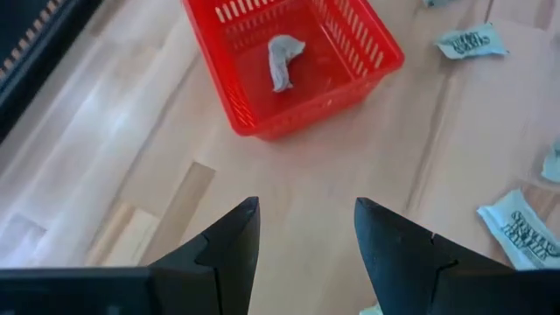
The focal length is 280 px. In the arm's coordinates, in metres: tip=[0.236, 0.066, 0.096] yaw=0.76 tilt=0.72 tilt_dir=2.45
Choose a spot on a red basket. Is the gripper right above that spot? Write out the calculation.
Red basket: at (353, 52)
Where the gripper would land: (312, 236)
Gap right in the picture ~ 0.037 m
Gap up in the picture ~ 0.133 m
Picture right, in the arm's axes = (cos(yaw), sin(yaw)) = (cos(0.76), sin(0.76)) = (0.725, 0.689)
Picture up, in the arm's axes = (-sin(yaw), cos(yaw)) = (-0.689, 0.725)
Move = gap right * picture right + gap up * picture up = 0.037 * (0.725, 0.689) + 0.133 * (-0.689, 0.725) = (-0.065, 0.122) m
Target = tip + move = (0.236, 0.066) + (-0.065, 0.122) = (0.171, 0.188) m
Distance to move = sqrt((-0.065)**2 + 0.122**2) = 0.138 m
Lined up (within 0.02 m)? 0.138 >= 0.02, so no
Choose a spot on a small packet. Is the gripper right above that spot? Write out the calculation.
Small packet: at (475, 42)
Where the gripper would land: (312, 236)
Gap right in the picture ~ 0.134 m
Gap up in the picture ~ 0.143 m
Picture right, in the arm's axes = (cos(yaw), sin(yaw)) = (cos(0.76), sin(0.76)) = (0.725, 0.689)
Picture up, in the arm's axes = (-sin(yaw), cos(yaw)) = (-0.689, 0.725)
Move = gap right * picture right + gap up * picture up = 0.134 * (0.725, 0.689) + 0.143 * (-0.689, 0.725) = (-0.001, 0.196) m
Target = tip + move = (0.236, 0.066) + (-0.001, 0.196) = (0.235, 0.262) m
Distance to move = sqrt((-0.001)**2 + 0.196**2) = 0.196 m
Lined up (within 0.02 m)? 0.196 >= 0.02, so no
